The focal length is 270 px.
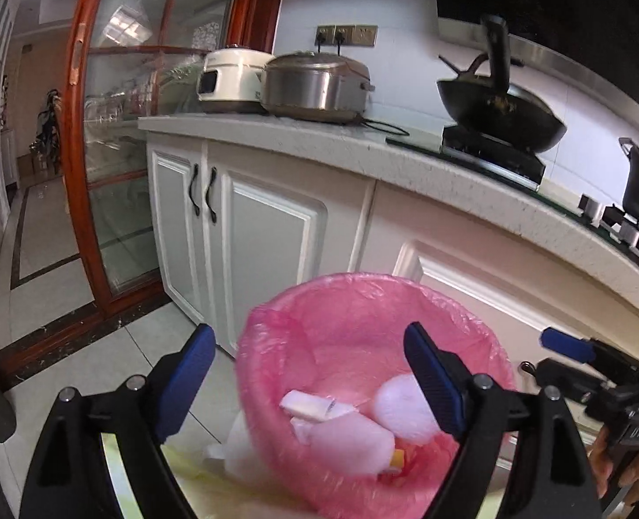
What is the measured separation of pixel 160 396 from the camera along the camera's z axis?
0.214ft

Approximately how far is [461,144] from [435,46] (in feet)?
1.678

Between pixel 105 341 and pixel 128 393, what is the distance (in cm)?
114.7

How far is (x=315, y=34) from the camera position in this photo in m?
0.802

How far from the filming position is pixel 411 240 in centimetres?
34.5

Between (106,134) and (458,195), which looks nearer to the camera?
(458,195)

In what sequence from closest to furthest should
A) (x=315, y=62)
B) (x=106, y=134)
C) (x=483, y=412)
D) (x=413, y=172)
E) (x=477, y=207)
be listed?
(x=483, y=412), (x=477, y=207), (x=413, y=172), (x=315, y=62), (x=106, y=134)

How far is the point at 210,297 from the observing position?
2.407 ft

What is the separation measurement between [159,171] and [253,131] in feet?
1.518

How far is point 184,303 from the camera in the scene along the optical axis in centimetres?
88.7

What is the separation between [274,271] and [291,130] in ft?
0.908

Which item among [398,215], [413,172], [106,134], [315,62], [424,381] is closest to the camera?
[424,381]

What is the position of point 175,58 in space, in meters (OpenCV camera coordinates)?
(-0.559, -0.793, 0.740)

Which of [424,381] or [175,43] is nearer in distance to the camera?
[424,381]

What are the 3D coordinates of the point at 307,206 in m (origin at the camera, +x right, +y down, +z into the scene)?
(-0.019, -0.084, 0.428)

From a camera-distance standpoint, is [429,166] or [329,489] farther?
[429,166]

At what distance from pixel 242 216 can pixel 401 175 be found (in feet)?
1.111

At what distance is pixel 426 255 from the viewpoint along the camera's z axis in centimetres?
34.3

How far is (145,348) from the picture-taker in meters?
0.859

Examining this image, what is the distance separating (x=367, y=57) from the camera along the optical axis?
75.0 cm

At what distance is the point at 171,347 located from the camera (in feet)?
2.956

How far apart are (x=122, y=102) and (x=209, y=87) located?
0.363 m

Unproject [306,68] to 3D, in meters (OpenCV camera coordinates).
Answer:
(-0.028, -0.463, 0.541)
